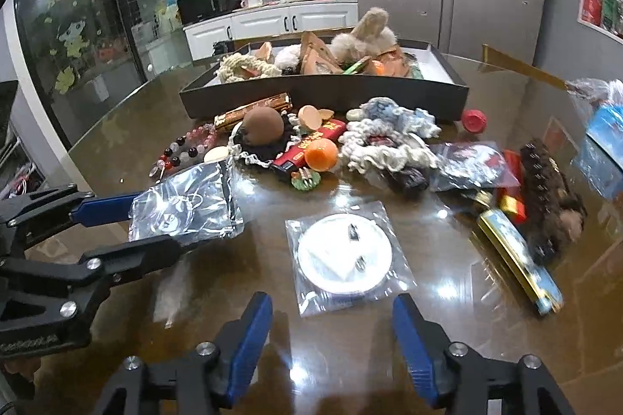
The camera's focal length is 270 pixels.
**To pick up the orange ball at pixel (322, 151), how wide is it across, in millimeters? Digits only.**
24

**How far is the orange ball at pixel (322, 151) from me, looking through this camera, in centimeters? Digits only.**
17.8

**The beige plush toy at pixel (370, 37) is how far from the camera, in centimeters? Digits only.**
29.1

